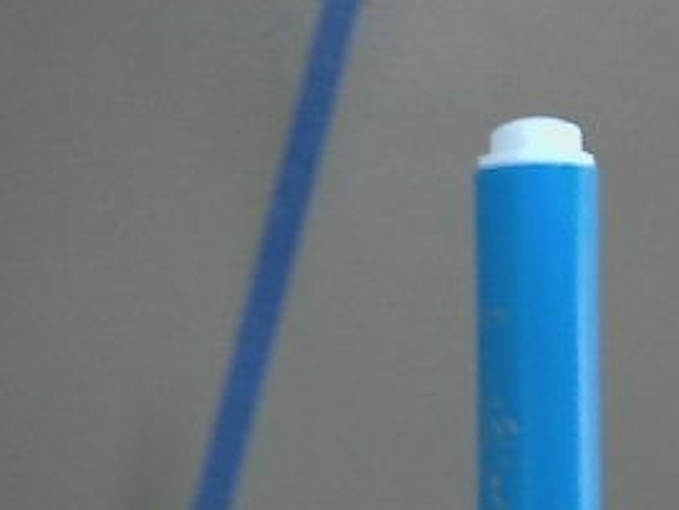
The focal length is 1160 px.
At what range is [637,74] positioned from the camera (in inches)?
13.19

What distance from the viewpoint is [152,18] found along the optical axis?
31.0cm

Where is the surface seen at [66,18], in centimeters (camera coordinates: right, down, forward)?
(-7.0, -6.1, 30.6)

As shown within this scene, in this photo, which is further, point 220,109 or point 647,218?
point 647,218

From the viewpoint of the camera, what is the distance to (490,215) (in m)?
0.130

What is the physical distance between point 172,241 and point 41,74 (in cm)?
5.4

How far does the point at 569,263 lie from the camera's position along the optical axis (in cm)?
12.8

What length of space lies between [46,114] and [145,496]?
0.102 meters

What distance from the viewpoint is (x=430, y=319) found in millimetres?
325

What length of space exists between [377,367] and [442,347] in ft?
0.064

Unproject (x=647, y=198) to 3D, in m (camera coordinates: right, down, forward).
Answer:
(0.091, -0.017, 0.336)

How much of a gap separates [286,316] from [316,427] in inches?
1.24

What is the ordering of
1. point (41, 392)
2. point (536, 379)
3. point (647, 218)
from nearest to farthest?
point (536, 379)
point (41, 392)
point (647, 218)

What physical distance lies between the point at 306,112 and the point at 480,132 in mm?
50

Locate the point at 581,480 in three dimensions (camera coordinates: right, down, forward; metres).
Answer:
(0.027, 0.025, 0.129)

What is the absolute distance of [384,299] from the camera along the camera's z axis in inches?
12.71

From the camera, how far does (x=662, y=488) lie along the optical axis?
0.339m

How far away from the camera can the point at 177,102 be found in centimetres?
31.2

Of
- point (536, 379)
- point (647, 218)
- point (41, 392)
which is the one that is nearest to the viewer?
point (536, 379)

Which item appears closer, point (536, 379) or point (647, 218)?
point (536, 379)

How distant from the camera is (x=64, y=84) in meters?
0.307

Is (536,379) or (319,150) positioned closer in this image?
(536,379)

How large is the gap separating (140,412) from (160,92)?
0.084m
